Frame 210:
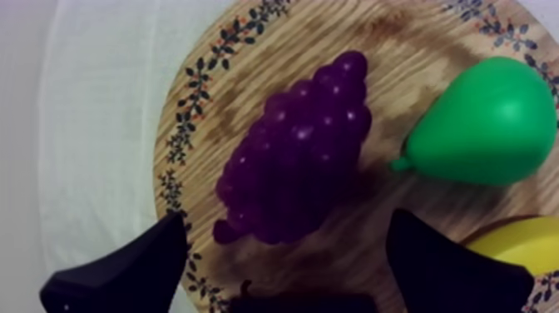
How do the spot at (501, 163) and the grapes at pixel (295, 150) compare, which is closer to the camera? The spot at (501, 163).
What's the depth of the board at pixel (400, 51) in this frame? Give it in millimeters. Around 185mm.
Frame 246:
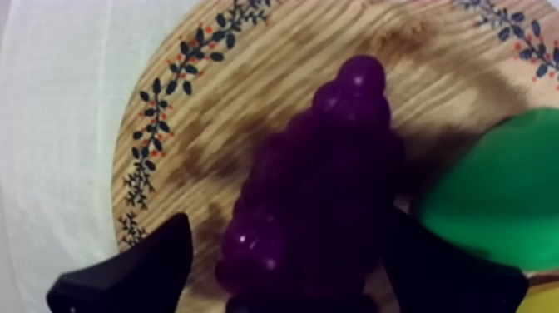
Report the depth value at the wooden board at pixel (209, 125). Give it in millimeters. Around 171mm.
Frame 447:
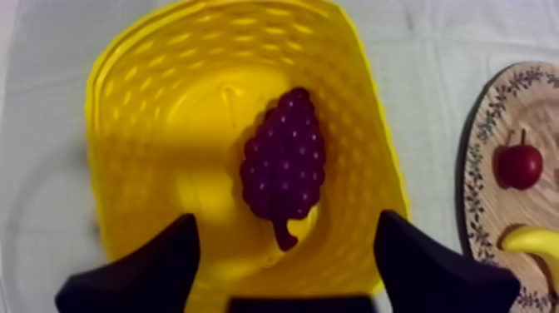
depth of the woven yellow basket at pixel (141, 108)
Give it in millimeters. Around 260mm.
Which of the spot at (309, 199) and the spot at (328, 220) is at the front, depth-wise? The spot at (309, 199).
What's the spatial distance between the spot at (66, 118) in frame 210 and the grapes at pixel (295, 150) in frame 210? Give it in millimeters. Around 293mm.
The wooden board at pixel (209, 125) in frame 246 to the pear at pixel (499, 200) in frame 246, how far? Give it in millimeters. Around 143mm.
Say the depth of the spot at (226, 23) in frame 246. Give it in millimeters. Around 156mm.
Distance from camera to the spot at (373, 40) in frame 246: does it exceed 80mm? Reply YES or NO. YES.
